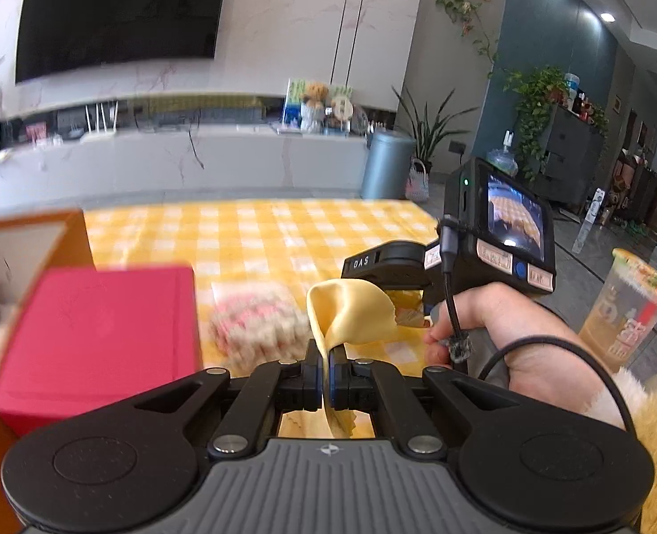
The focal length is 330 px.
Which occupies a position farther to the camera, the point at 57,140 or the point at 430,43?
the point at 430,43

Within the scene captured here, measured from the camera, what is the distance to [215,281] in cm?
36.6

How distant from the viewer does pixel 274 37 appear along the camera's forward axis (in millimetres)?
1413

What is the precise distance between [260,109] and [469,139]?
1.505 m

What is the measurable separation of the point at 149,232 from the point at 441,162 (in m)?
2.196

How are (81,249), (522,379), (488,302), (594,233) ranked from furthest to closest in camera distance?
1. (594,233)
2. (81,249)
3. (488,302)
4. (522,379)

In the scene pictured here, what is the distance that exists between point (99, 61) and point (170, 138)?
59.8cm

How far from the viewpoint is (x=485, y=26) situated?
65.43 inches

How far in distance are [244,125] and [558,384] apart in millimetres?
1786

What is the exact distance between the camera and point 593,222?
263.7 centimetres

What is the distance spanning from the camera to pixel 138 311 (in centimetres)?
15.6

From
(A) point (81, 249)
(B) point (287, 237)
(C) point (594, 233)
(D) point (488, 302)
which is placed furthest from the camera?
(C) point (594, 233)

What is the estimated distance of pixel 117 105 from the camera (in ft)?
4.321

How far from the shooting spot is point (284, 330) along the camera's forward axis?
0.273m

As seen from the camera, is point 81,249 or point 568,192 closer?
point 81,249

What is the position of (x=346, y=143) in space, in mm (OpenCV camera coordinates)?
(92, -642, 1654)

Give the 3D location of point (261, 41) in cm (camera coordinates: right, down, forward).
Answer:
(-34.2, -116.4, 140.4)

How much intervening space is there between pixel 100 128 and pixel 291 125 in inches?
40.97

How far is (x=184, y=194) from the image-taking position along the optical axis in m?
1.465

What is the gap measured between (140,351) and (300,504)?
0.122m

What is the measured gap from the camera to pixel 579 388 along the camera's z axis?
4.62 inches

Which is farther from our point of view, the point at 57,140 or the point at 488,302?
the point at 57,140

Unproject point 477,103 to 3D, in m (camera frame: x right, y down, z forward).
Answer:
(1.070, -1.174, 2.011)
